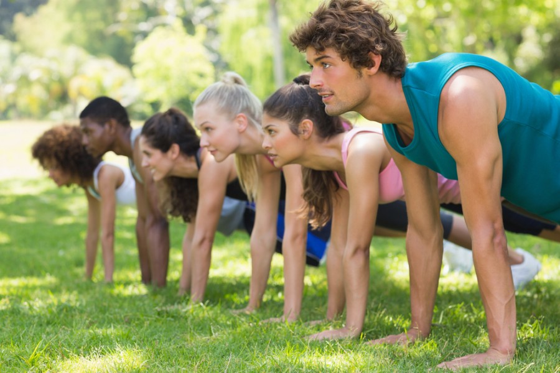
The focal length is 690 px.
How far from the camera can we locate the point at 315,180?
420 centimetres

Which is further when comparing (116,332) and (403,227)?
(403,227)

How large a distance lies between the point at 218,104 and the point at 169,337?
170cm

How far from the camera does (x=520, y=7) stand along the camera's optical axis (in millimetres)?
17078

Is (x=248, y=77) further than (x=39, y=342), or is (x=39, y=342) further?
(x=248, y=77)

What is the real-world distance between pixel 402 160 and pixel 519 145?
1.94 feet

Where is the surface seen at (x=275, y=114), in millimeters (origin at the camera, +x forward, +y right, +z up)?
(3988, -27, 418)

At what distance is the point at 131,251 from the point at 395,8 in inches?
483

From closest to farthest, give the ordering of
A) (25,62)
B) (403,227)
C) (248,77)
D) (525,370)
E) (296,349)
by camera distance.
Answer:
(525,370) → (296,349) → (403,227) → (248,77) → (25,62)

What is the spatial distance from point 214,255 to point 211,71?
104ft

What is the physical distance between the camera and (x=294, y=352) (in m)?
3.18

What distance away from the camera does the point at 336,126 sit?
4062mm

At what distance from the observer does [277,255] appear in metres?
7.15

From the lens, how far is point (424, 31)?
21312mm

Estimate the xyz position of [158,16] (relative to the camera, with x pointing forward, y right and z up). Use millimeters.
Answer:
(54625, -9687, 13552)

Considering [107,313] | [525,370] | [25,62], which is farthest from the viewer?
[25,62]

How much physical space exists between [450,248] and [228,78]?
247cm

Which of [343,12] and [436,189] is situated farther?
[436,189]

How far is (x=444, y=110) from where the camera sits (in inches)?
112

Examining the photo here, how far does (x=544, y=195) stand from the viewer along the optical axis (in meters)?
3.28

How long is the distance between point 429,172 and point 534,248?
12.8ft

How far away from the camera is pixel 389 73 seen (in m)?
3.02

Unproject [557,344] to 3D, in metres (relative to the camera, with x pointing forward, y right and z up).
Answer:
(3.26, 1.32, -0.75)
